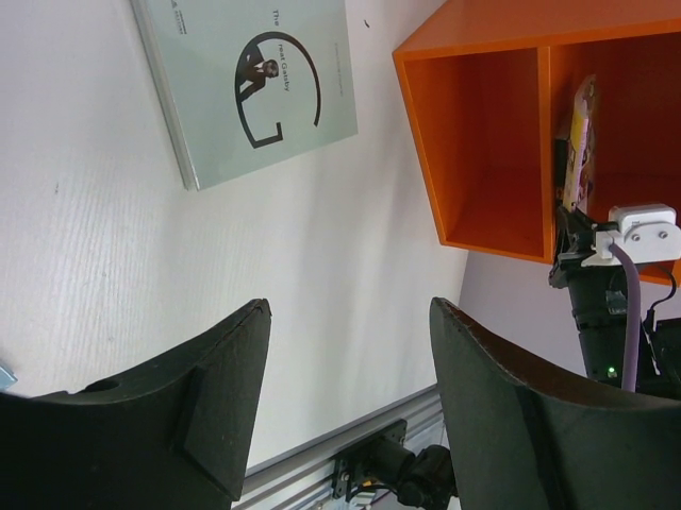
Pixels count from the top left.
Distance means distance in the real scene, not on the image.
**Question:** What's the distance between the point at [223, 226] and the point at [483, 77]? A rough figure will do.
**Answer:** approx. 0.57 m

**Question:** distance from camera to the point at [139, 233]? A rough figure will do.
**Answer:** approx. 0.32 m

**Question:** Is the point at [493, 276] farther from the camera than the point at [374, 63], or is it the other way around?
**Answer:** the point at [493, 276]

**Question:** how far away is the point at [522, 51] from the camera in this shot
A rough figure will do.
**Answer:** approx. 0.66 m

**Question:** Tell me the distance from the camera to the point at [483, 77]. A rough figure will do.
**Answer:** approx. 0.72 m

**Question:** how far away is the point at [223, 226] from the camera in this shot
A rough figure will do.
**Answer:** approx. 0.37 m

